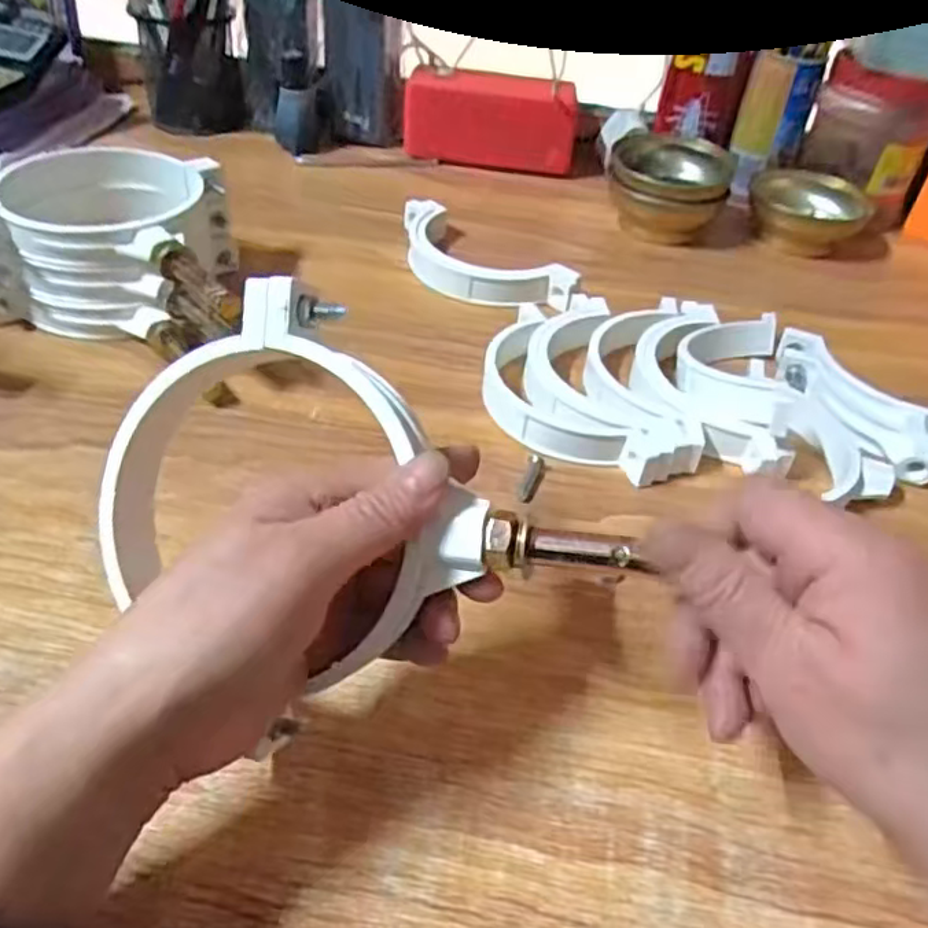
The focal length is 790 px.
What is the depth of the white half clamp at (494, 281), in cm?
55.1
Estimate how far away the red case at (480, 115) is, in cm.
70.3
